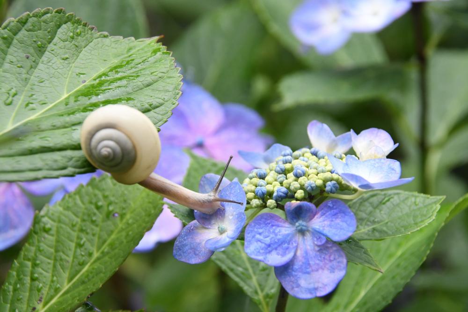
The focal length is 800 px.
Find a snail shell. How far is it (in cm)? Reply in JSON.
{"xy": [120, 142], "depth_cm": 18.8}
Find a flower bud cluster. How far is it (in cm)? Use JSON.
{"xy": [293, 178], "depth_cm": 19.8}
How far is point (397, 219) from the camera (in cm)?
20.1
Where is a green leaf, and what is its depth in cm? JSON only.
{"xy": [385, 283], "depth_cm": 22.4}
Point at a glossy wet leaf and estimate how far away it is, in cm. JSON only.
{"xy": [392, 213], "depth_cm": 20.3}
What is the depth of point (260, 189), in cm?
19.5
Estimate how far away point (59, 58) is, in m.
0.206
